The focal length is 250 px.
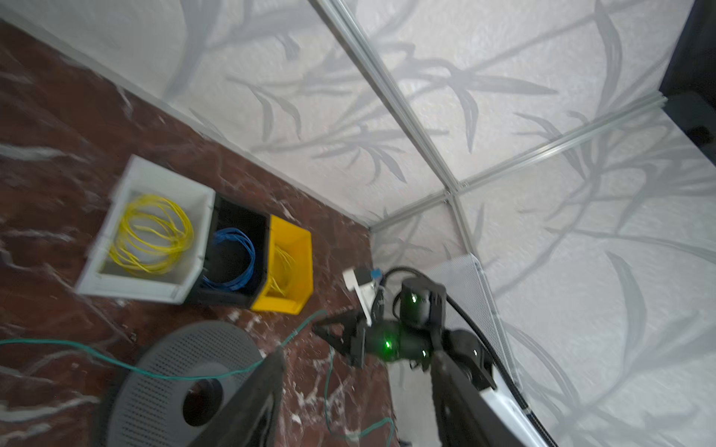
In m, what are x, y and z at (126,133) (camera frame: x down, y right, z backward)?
(-0.148, -0.409, -0.445)

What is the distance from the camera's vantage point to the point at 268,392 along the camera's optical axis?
0.260ft

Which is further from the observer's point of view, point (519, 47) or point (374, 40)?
point (519, 47)

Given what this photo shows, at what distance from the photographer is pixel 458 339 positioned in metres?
0.393

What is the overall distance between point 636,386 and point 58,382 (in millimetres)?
1053

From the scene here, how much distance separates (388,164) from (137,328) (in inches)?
27.36

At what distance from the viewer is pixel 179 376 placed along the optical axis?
337mm

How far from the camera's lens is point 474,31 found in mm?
503

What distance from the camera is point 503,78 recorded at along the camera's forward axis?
59.9 cm

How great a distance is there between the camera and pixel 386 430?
733mm

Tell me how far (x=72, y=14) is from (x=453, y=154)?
87.8 cm

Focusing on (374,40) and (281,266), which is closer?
(374,40)

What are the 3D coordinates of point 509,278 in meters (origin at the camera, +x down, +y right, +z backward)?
(0.165, 0.479, -0.787)

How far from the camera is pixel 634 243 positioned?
2.120 feet

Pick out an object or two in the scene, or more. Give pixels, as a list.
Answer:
- wire (326, 390)

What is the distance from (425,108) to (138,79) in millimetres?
628

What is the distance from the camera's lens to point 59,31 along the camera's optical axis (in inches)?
16.49

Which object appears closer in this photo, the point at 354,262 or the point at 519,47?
the point at 519,47
